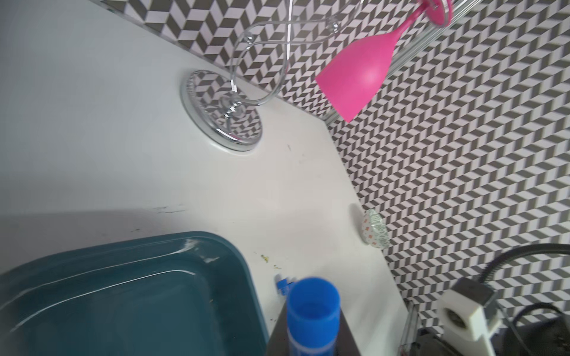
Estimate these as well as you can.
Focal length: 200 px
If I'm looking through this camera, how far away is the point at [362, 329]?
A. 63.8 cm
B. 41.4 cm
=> B. 41.4 cm
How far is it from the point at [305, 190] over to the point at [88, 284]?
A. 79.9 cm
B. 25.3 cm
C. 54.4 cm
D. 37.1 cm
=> D. 37.1 cm
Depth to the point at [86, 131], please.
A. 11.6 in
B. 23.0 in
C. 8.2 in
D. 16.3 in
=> C. 8.2 in
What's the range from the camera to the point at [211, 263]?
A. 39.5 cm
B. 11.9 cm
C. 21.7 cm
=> C. 21.7 cm
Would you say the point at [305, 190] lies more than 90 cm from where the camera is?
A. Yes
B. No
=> B. No
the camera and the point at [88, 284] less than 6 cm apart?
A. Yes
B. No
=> B. No
